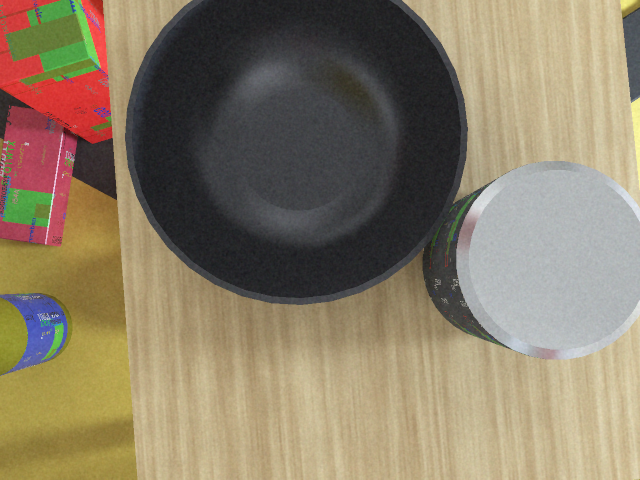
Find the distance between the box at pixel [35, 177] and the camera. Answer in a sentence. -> The scene depth at the box at pixel [35, 177] is 28.0 inches.
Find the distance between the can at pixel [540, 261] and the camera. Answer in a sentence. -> The scene depth at the can at pixel [540, 261] is 12.1 inches.
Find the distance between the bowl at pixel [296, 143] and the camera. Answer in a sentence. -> The scene depth at the bowl at pixel [296, 143] is 16.4 inches.
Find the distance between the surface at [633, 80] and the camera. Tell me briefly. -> The scene depth at the surface at [633, 80] is 29.6 inches.
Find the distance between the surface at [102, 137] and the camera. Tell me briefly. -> The scene depth at the surface at [102, 137] is 29.3 inches.
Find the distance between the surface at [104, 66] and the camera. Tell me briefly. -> The scene depth at the surface at [104, 66] is 22.6 inches.
